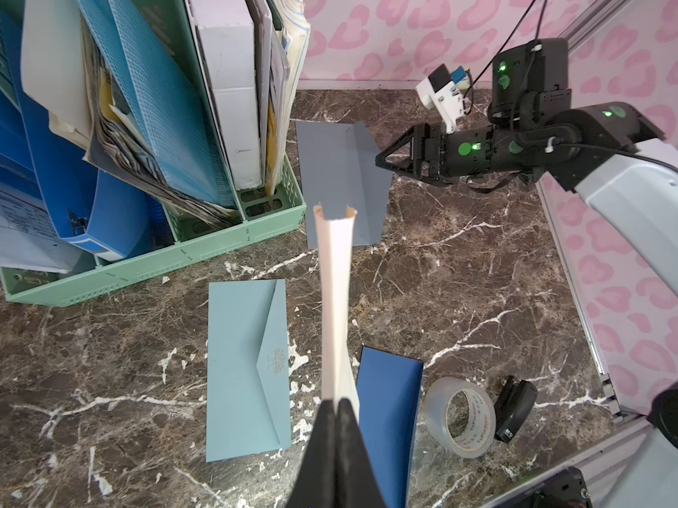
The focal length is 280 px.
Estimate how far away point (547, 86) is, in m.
0.287
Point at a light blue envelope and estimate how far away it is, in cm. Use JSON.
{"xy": [248, 367], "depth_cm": 40.2}
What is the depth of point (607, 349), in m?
0.621
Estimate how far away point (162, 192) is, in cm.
26.3
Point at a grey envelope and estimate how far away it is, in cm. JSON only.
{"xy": [341, 177], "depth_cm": 50.3}
